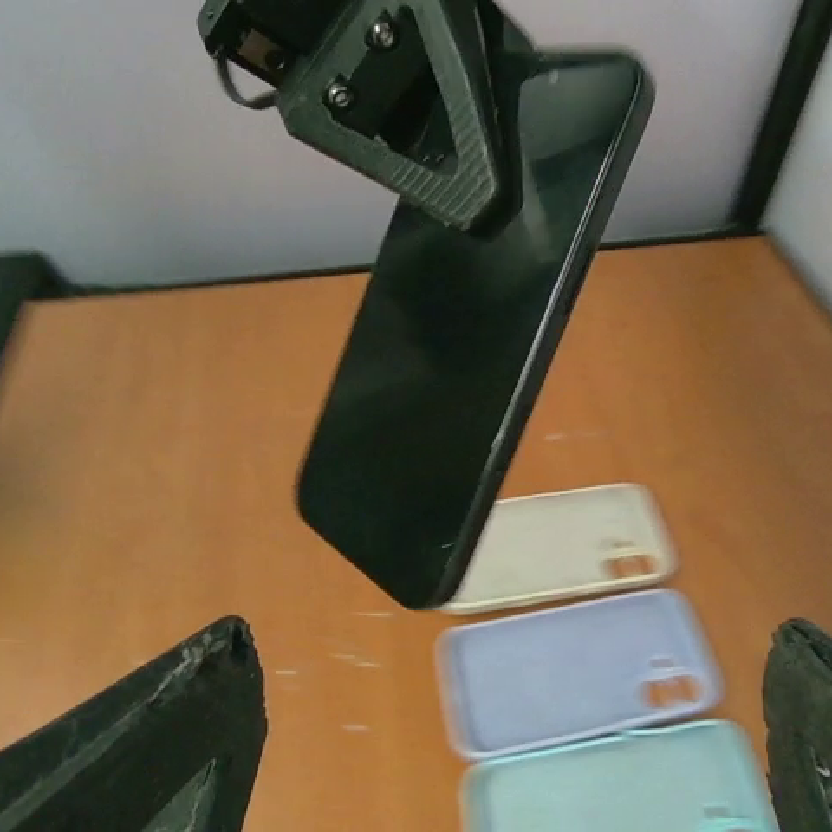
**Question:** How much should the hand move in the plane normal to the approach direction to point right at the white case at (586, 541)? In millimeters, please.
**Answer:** Right: 50 millimeters, down: 213 millimeters

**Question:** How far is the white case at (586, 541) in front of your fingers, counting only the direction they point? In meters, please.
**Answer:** Roughly 0.293 meters

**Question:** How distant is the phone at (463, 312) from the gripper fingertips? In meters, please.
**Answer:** Roughly 0.098 meters

